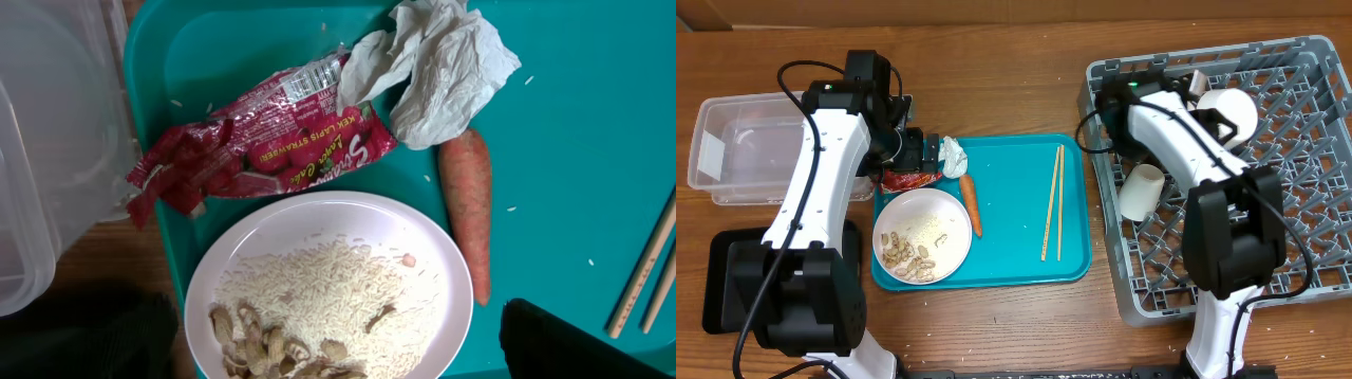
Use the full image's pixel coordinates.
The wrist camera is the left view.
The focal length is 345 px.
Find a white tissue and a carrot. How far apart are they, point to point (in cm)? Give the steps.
White tissue: pixel (438, 63), depth ≈ 14.4 cm
Carrot: pixel (467, 211), depth ≈ 20.2 cm
Difference across the image ≈ 7.4 cm
Depth difference = 20.2 − 14.4 = 5.8 cm
Total distance = √(difference across the image² + depth difference²) = √(7.4² + 5.8²) = 9.4 cm
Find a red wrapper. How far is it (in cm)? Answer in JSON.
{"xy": [264, 148], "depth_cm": 18.2}
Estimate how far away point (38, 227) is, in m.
0.104
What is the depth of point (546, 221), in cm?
23.6
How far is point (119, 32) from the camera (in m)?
0.171
